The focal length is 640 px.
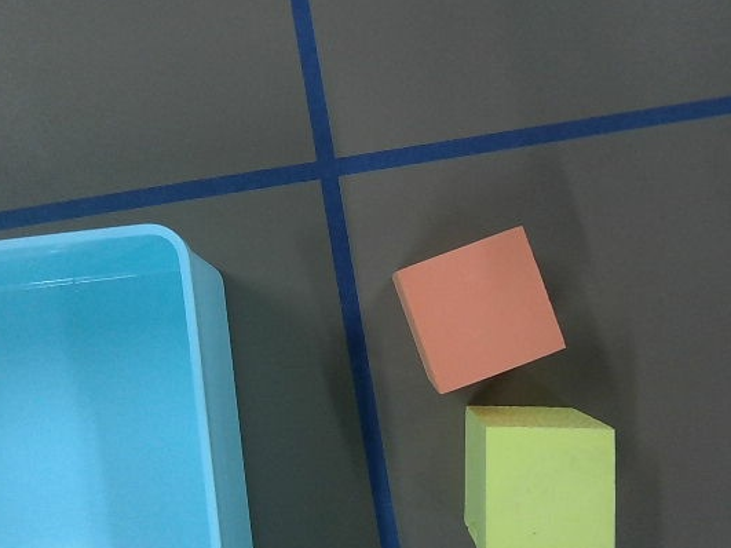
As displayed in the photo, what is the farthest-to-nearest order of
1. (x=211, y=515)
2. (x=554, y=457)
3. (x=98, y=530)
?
(x=98, y=530)
(x=554, y=457)
(x=211, y=515)

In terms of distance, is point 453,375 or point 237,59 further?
point 237,59

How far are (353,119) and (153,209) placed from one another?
12.1 cm

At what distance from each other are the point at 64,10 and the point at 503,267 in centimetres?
27.7

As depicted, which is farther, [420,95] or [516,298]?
[420,95]

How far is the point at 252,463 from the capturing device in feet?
1.151

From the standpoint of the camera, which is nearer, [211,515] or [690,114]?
[211,515]

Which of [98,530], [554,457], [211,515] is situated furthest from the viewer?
[98,530]

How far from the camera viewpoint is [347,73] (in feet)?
1.170

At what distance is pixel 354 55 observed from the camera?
35.7 centimetres

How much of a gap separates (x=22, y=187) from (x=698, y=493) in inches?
16.16

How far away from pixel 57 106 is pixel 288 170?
5.15 inches

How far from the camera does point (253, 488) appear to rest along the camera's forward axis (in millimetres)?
350

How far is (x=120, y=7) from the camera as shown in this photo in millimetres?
357

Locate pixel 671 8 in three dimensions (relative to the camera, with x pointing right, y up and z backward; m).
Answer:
(0.172, 0.150, -0.358)

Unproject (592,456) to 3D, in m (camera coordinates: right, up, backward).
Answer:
(0.106, -0.085, -0.293)

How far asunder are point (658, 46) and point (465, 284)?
18.8cm

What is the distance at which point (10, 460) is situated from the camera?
0.347m

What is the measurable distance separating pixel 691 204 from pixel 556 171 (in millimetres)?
78

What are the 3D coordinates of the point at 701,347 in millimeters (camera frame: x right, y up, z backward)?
(188, -41, -352)

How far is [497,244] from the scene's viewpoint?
29.7 centimetres

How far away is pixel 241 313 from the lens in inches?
13.90

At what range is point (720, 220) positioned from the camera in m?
0.355
